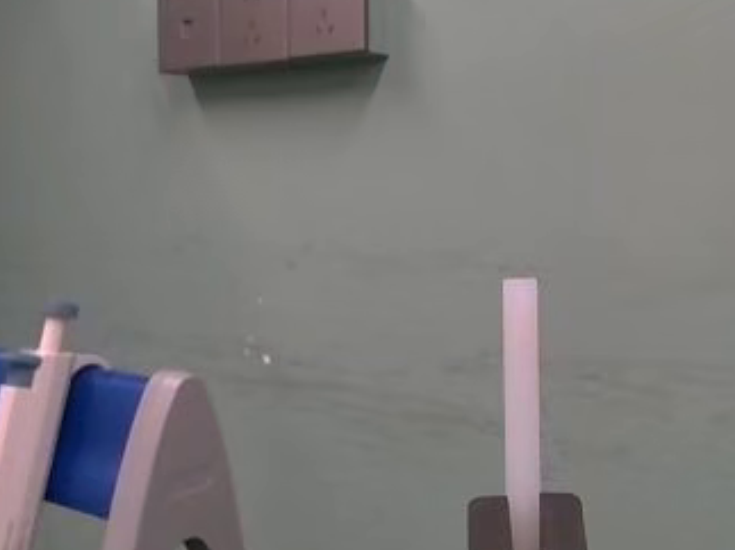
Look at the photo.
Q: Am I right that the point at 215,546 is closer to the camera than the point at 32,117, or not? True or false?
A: true
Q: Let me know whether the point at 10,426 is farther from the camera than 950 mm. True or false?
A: false
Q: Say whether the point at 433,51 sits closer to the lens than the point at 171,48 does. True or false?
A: true
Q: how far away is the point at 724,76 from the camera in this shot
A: around 634 mm
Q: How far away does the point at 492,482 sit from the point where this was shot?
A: around 774 mm
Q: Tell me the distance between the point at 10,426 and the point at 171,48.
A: around 538 mm
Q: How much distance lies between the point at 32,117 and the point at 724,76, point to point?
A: around 808 mm
